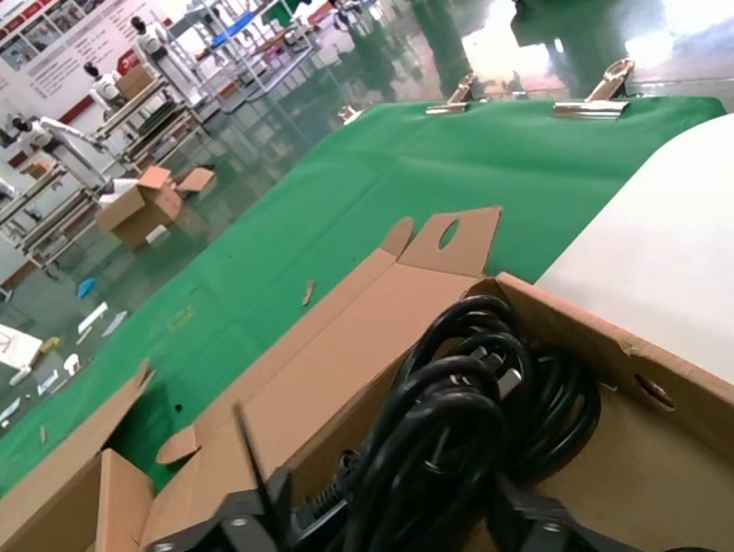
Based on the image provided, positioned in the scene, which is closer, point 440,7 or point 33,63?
point 440,7

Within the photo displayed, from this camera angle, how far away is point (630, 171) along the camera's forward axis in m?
0.363

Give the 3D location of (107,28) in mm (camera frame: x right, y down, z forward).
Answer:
(-3210, -3065, 6297)

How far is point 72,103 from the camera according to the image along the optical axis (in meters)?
6.404

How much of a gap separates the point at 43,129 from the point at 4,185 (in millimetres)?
828

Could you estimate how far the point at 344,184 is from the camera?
66.0 centimetres

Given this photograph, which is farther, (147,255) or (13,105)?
(13,105)

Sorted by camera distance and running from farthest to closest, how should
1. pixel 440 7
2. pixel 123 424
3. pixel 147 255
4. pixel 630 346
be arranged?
pixel 440 7
pixel 147 255
pixel 123 424
pixel 630 346

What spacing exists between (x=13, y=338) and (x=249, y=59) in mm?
4493

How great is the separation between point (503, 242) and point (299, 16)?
23.193 feet

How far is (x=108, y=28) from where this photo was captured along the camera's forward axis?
630.3 centimetres

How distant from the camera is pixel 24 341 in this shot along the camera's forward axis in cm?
361.4

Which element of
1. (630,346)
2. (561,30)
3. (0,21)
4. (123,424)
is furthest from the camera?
(0,21)

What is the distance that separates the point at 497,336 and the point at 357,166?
496mm

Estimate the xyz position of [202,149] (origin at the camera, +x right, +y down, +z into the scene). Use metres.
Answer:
(-1.890, -1.453, 5.878)

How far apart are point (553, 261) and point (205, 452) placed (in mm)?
306

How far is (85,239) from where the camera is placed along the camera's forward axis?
20.015ft

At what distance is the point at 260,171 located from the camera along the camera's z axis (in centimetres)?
406.4

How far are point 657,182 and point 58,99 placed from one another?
7.551 metres

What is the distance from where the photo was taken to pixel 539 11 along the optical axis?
304.4cm

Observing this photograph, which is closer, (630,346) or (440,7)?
(630,346)

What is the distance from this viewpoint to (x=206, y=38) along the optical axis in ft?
20.515

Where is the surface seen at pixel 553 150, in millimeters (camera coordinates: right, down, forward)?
(158, -106, 437)
